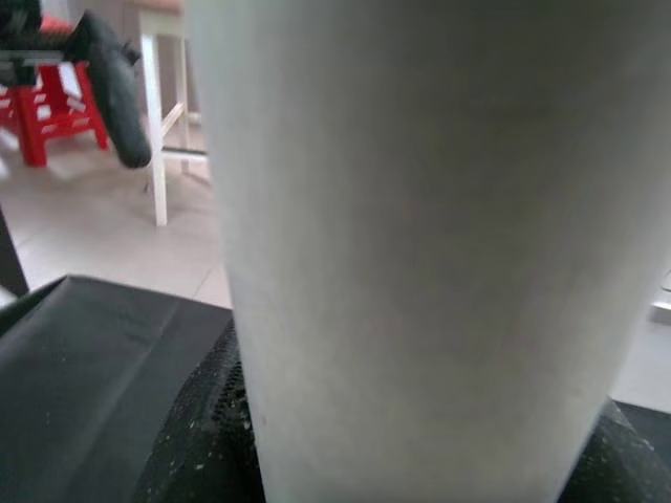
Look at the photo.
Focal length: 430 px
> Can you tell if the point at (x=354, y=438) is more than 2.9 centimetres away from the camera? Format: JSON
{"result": true}
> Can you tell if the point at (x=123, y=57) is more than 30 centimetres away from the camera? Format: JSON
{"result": false}
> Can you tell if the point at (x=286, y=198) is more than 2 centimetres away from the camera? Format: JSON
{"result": true}
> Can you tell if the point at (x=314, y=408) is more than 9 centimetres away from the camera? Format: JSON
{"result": false}
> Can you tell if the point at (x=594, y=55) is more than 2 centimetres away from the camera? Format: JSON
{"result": true}
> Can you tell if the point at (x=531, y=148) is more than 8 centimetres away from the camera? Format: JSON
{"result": false}
